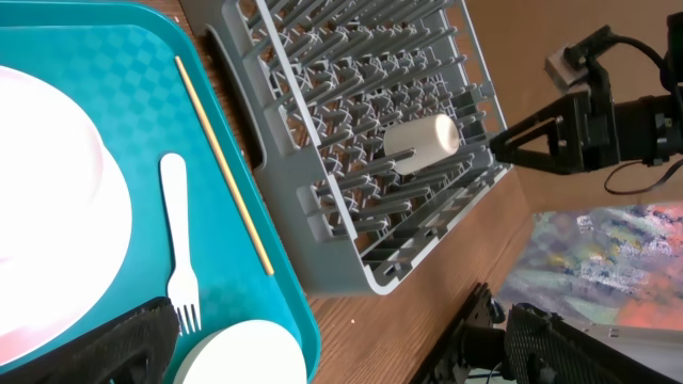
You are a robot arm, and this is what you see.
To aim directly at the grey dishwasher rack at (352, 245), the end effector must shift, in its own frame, down.
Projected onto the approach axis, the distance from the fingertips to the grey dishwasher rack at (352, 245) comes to 20.4 cm.
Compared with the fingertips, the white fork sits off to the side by 14.7 cm left.
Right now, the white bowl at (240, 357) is 24.1 cm from the gripper tips.
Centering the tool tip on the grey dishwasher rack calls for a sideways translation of 1.0 cm right.
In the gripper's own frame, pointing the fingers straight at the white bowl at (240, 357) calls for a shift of 8.6 cm left and 18.3 cm down.
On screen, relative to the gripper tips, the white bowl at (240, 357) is lower.
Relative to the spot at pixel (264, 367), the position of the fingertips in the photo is higher.
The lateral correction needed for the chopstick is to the left.
